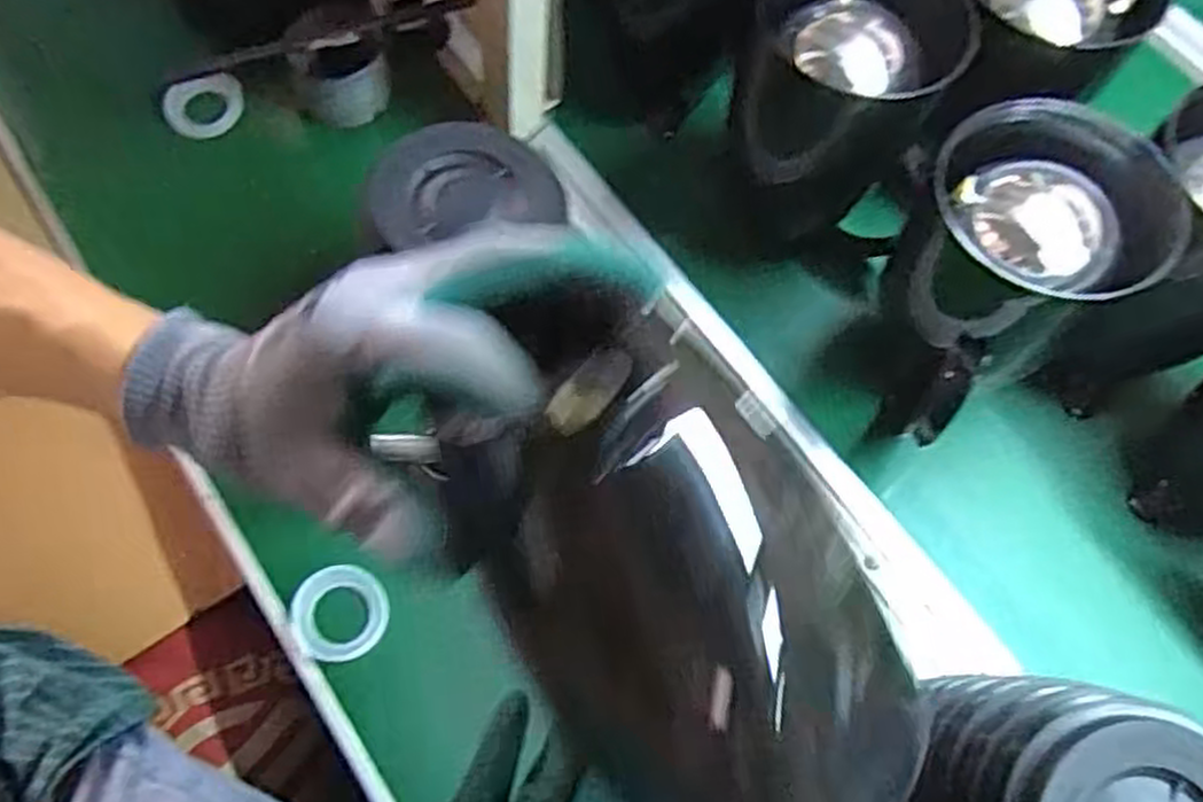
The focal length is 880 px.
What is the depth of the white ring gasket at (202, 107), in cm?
70.2
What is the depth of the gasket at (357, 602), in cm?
55.7
